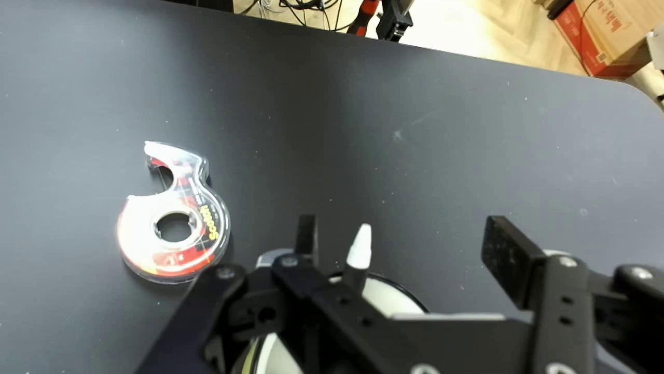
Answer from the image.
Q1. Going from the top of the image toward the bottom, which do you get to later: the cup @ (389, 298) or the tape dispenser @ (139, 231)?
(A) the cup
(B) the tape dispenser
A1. (A)

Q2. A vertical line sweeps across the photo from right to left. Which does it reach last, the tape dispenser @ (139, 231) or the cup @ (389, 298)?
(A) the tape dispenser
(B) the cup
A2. (A)

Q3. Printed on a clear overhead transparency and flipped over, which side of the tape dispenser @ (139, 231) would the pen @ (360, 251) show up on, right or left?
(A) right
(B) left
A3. (B)

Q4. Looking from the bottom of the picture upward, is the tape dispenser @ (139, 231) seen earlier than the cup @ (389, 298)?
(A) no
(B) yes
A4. (A)

